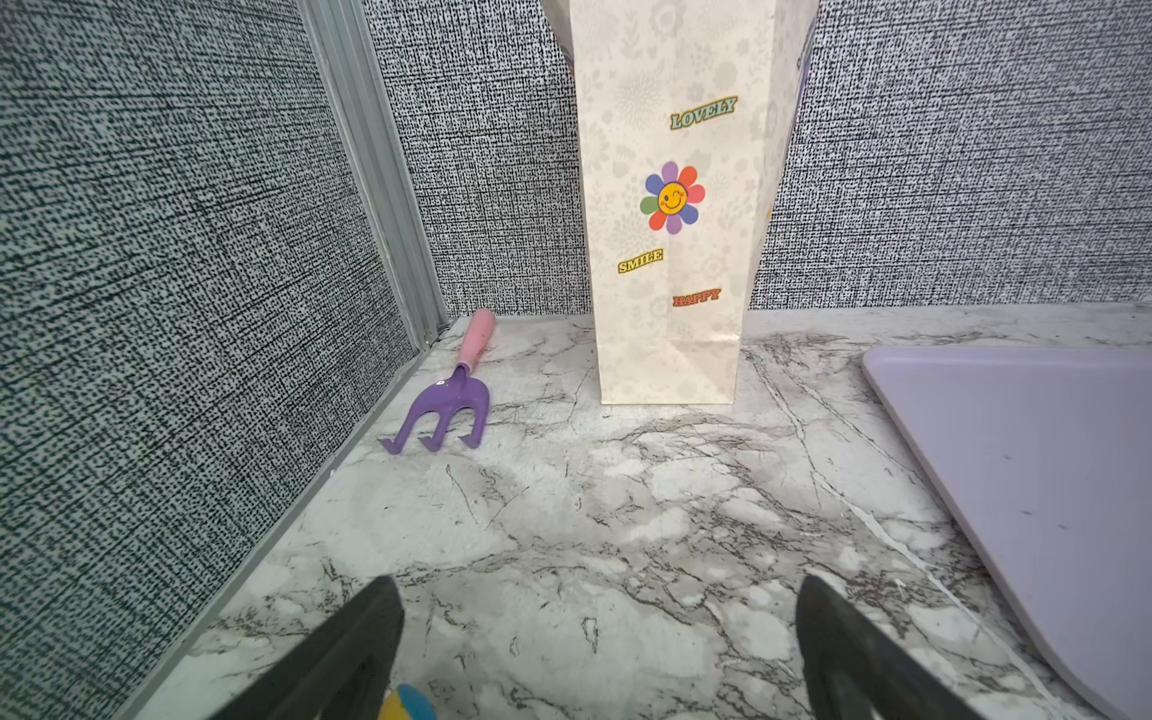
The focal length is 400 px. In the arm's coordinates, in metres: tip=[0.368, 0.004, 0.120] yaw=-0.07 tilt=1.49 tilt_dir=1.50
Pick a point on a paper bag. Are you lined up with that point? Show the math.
Paper bag: pixel (690, 71)
Where the gripper would land if lowered straight down: below the image
Error right in the image ~ 0.066 m
Error up in the image ~ 0.218 m
Image right, in the arm's axes = (cos(yaw), sin(yaw)) = (cos(-0.07), sin(-0.07)) = (0.998, -0.070)
Image up, in the arm's axes = (-sin(yaw), cos(yaw)) = (0.070, 0.998)
Move = error right * image right + error up * image up = 0.066 * (0.998, -0.070) + 0.218 * (0.070, 0.998) = (0.081, 0.213) m
Target = tip + move = (0.368, 0.004) + (0.081, 0.213) = (0.449, 0.217) m
Distance to move = sqrt(0.081**2 + 0.213**2) = 0.228 m
Lined up (within 0.02 m)? 0.228 >= 0.02, so no
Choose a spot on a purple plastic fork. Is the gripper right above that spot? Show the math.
Purple plastic fork: pixel (458, 393)
Where the gripper would land if lowered straight down: below the image
Error right in the image ~ -0.121 m
Error up in the image ~ 0.243 m
Image right, in the arm's axes = (cos(yaw), sin(yaw)) = (cos(-0.07), sin(-0.07)) = (0.998, -0.070)
Image up, in the arm's axes = (-sin(yaw), cos(yaw)) = (0.070, 0.998)
Move = error right * image right + error up * image up = -0.121 * (0.998, -0.070) + 0.243 * (0.070, 0.998) = (-0.104, 0.251) m
Target = tip + move = (0.368, 0.004) + (-0.104, 0.251) = (0.264, 0.255) m
Distance to move = sqrt((-0.104)**2 + 0.251**2) = 0.272 m
Lined up (within 0.02 m)? 0.272 >= 0.02, so no
